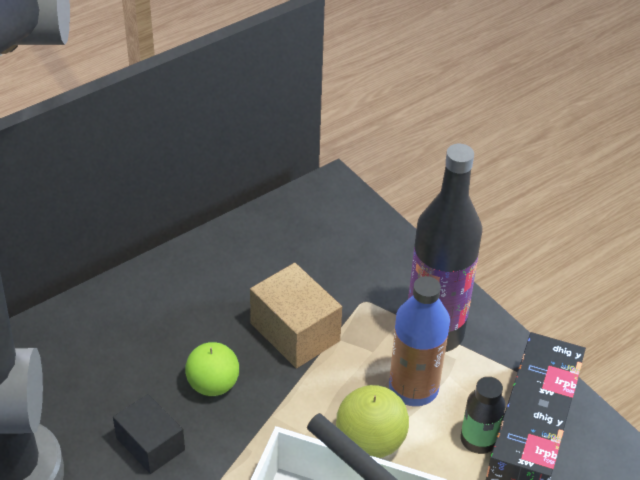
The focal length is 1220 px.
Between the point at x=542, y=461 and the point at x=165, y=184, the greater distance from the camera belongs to the point at x=165, y=184.
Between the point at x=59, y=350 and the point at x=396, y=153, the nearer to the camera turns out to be the point at x=59, y=350.
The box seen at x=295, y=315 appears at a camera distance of 1.47 m.
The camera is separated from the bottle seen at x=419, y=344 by 1.38 m.
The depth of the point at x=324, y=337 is 1.50 m.
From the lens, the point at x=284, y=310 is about 1.48 m away.
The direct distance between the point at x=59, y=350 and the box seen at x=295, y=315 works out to 0.30 m.
